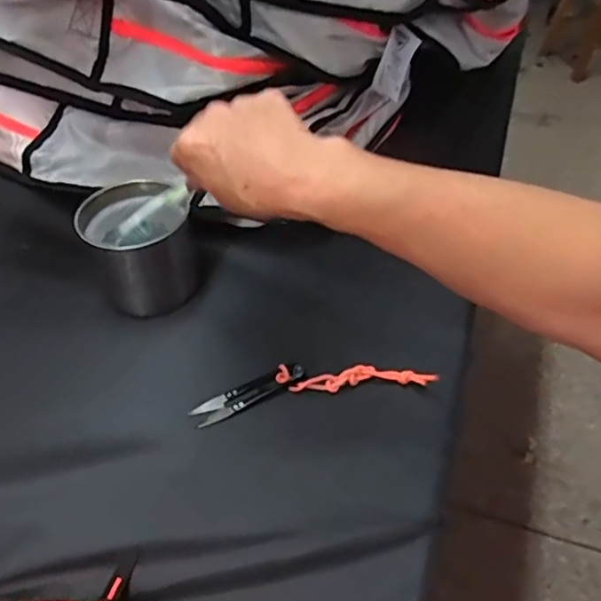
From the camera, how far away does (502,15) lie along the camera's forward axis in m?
0.564

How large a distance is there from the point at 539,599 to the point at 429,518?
2.752ft

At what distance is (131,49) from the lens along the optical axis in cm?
56.9

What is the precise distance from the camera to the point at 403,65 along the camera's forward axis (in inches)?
23.03

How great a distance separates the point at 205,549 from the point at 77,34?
51.3 centimetres

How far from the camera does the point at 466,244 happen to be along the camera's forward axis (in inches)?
13.24

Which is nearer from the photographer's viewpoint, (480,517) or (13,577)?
(13,577)

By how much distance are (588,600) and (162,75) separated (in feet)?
3.696

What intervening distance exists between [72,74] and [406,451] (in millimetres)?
491

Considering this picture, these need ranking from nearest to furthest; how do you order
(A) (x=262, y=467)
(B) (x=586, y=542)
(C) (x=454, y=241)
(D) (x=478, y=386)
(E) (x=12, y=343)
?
(C) (x=454, y=241) < (A) (x=262, y=467) < (E) (x=12, y=343) < (B) (x=586, y=542) < (D) (x=478, y=386)

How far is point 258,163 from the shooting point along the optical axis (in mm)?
366

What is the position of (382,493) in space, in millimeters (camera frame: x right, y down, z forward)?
(59, 141, 428)

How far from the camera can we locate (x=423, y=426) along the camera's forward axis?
1.518ft

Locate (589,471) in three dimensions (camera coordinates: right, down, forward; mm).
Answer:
(594, 355, 1247)

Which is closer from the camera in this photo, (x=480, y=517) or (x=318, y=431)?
(x=318, y=431)

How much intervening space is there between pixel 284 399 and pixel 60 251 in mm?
298

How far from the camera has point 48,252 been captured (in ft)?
1.990

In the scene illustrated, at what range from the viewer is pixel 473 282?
346 millimetres

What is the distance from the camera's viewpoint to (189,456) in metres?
0.455

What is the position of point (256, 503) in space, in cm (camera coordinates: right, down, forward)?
(-3.3, 15.2, 43.0)

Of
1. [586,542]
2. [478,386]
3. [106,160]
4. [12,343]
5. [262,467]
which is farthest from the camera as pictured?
[478,386]

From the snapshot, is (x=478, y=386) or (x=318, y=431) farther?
(x=478, y=386)

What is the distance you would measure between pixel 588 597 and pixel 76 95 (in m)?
1.177
